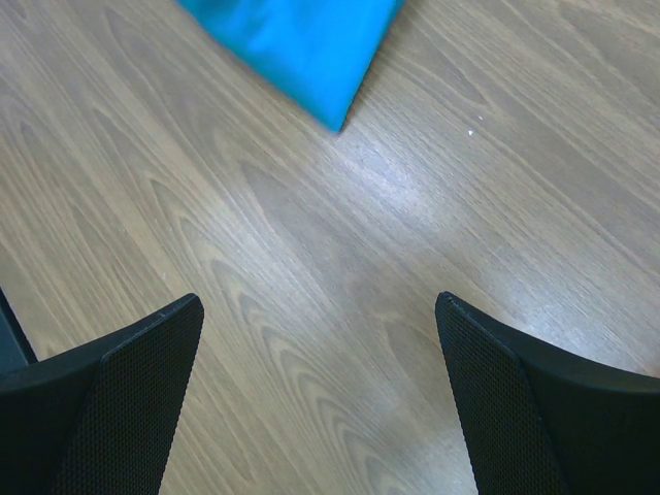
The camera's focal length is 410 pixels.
<question>When you look at this picture and think about how far things are from the camera, which would you say is nearer, the spot at pixel 228,252 or the spot at pixel 483,188? Answer in a sentence.</question>
<answer>Weighing the spot at pixel 228,252 against the spot at pixel 483,188 for camera distance, the nearer is the spot at pixel 483,188.</answer>
<question>Say the depth of the spot at pixel 447,319. Answer in a sentence.</question>
<answer>In this image, the depth of the spot at pixel 447,319 is roughly 137 millimeters.</answer>
<question>How far is the spot at pixel 297,416 from me, looking through this camera? Answer in a sentence.</question>
<answer>From the viewpoint of this photo, the spot at pixel 297,416 is 270 millimeters away.</answer>
<question>Please compare the spot at pixel 201,102 and the spot at pixel 591,238 and say which is nearer to the camera. Answer in a sentence.</question>
<answer>Between the spot at pixel 201,102 and the spot at pixel 591,238, the one that comes first in depth is the spot at pixel 591,238.</answer>
